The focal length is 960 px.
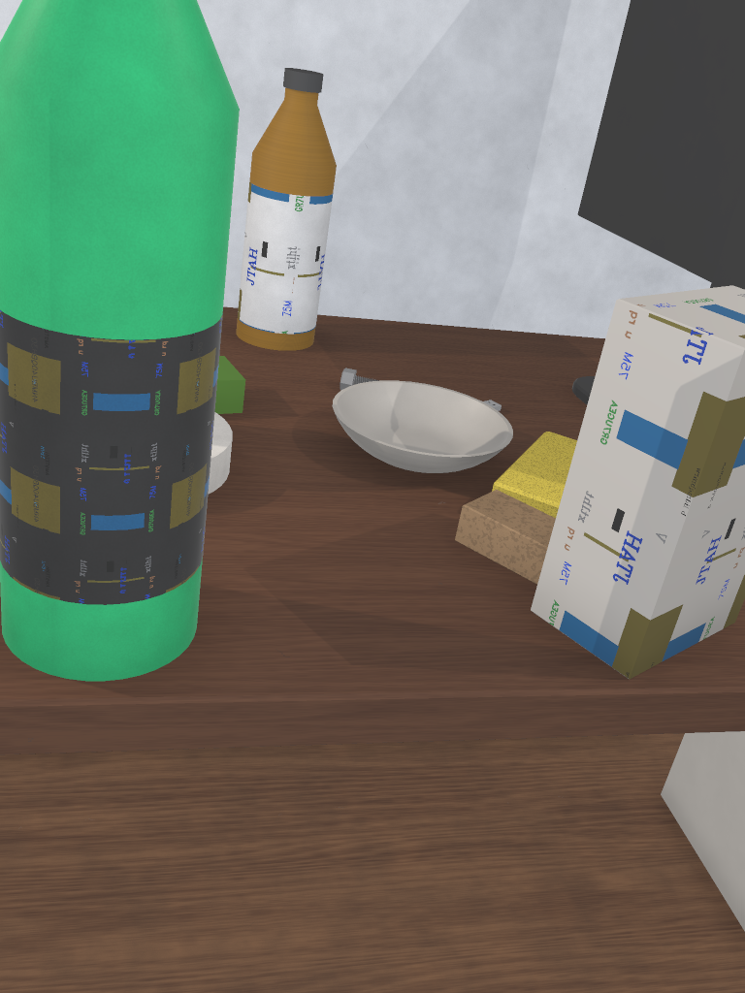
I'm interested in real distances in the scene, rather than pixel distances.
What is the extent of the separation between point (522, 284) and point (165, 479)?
0.787 meters

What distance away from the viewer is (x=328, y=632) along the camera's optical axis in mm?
469

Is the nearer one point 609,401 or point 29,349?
point 29,349

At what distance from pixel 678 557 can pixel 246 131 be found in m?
0.691

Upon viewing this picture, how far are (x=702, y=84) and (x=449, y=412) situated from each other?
35.4 cm

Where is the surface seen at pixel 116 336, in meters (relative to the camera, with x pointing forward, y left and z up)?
(0.342, 0.091, 0.057)

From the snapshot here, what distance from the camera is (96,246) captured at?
0.326 meters

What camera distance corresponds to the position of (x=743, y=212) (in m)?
0.703

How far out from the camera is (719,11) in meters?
0.761

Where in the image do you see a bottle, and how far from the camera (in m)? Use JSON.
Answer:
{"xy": [287, 221], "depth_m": 0.760}

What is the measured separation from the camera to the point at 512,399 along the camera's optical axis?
2.602ft

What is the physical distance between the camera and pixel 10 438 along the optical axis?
1.216ft

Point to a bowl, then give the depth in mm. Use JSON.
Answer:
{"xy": [421, 425], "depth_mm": 700}

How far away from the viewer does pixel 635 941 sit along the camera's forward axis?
115.2cm

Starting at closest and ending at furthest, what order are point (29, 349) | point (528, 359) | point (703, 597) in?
point (29, 349) < point (703, 597) < point (528, 359)

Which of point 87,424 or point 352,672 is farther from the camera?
point 352,672

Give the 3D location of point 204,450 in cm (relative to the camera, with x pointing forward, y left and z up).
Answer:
(39.7, 7.0, 1.9)

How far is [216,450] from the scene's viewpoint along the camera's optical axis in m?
0.572

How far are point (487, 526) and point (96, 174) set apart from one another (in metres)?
0.307
